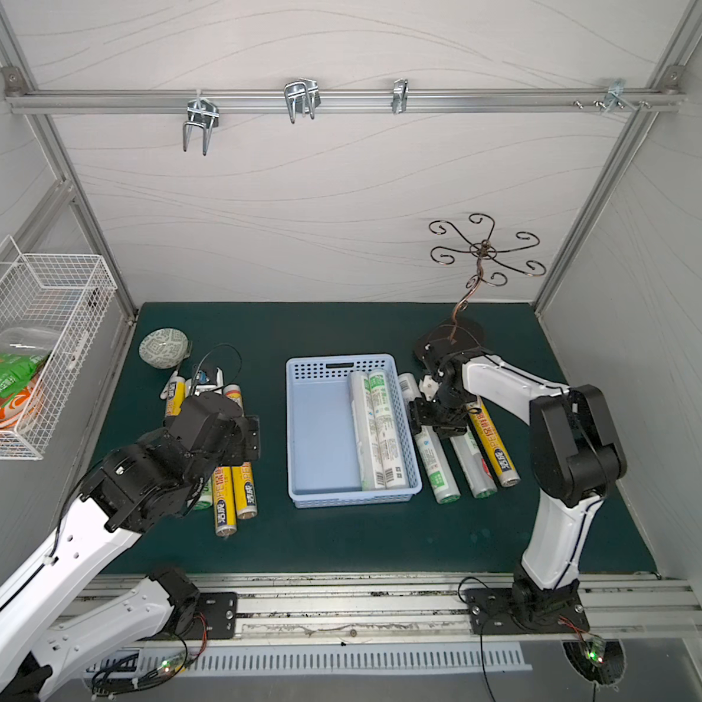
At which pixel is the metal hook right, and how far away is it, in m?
(615, 94), 0.782 m
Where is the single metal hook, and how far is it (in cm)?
(399, 101), 79.5 cm
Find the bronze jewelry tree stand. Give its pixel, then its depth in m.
(452, 339), 1.129 m
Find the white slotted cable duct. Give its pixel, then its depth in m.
(189, 659), 0.700 m
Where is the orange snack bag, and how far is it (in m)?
(0, 413), 0.634 m
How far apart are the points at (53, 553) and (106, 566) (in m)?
0.06
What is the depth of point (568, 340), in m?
1.17
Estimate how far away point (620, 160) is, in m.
0.92
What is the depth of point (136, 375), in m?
1.08
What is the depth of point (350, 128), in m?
0.88
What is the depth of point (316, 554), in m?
0.84
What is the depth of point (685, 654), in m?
0.72
